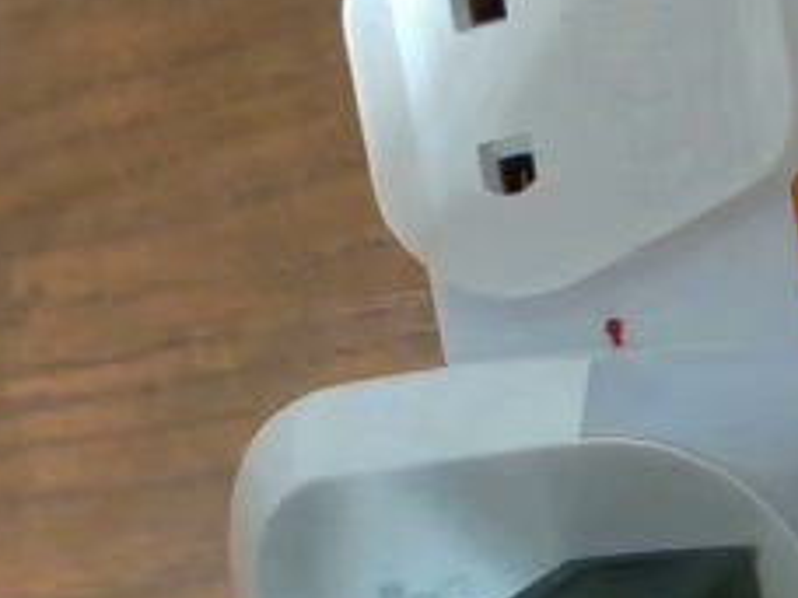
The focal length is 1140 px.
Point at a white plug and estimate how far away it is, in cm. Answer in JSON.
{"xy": [565, 26], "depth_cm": 12.2}
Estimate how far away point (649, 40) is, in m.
0.119
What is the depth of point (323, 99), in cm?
16.1
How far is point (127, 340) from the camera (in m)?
0.172
